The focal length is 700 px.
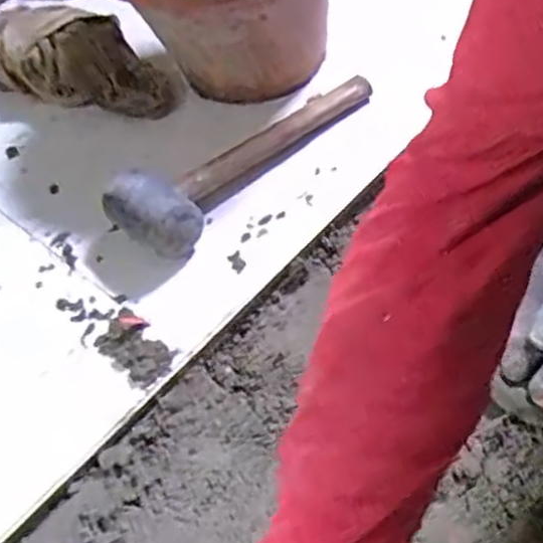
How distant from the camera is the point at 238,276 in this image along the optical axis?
0.617 meters

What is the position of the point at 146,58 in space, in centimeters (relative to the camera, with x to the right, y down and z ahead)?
(-13.0, -23.2, 80.8)

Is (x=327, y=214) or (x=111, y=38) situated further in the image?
(x=111, y=38)

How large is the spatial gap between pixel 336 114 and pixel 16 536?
0.449m

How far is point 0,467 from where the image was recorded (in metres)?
0.563

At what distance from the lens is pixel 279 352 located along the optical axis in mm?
584

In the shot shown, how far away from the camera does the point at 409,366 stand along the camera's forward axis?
0.933 feet

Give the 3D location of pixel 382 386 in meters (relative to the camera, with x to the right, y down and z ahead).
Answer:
(0.047, 0.048, 0.285)

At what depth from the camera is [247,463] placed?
1.731 ft

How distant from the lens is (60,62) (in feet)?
2.578

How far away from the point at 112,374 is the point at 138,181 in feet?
0.553

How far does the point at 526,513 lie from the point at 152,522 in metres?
0.262

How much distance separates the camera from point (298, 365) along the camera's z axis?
57.2 cm

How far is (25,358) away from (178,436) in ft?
0.484

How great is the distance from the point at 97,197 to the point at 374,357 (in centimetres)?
48.7

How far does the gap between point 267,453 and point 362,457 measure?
253 mm

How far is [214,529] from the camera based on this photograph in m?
0.501

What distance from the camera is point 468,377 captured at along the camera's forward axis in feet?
0.973

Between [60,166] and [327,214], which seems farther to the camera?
[60,166]

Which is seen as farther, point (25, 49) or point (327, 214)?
point (25, 49)

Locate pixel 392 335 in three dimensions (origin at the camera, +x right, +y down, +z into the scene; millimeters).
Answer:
(51, 26, 283)
